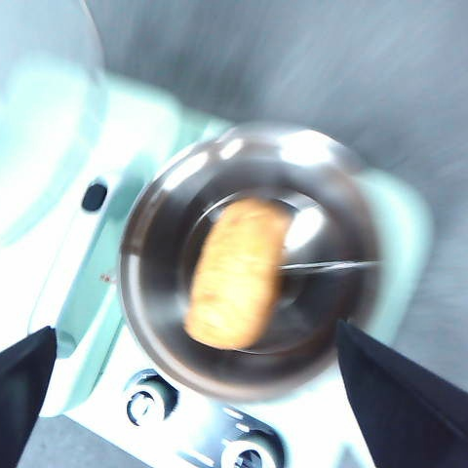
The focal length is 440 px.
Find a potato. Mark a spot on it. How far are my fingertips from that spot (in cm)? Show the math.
Where the fingertips would meet: pixel (199, 338), depth ≈ 12.3 cm
Potato: pixel (236, 272), depth ≈ 25.4 cm
Ahead = object depth - fingertip depth = 25.4 - 12.3 = 13.1 cm
Right of the fingertips ≈ 2.2 cm
Down from the fingertips ≈ -0.6 cm
Total distance = sqrt(ahead^2 + right^2 + down^2) = sqrt(13.1^2 + 2.2^2 + (-0.6)^2) = 13.3 cm
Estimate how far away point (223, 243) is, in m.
0.26
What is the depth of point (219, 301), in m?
0.25
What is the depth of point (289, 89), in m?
0.39
